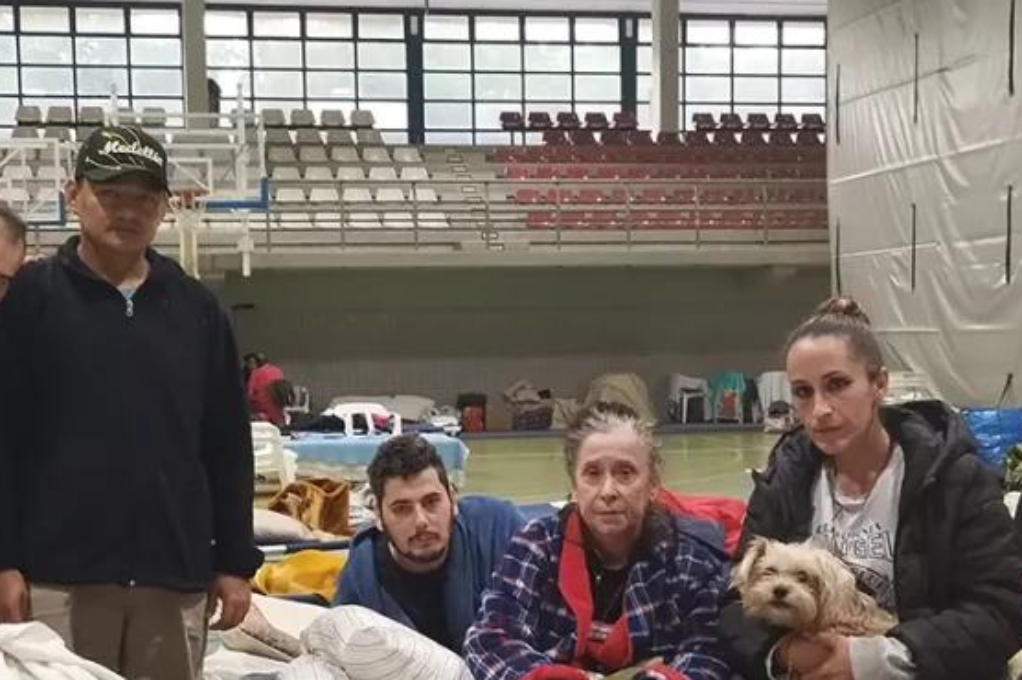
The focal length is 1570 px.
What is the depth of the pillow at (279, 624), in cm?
432.8
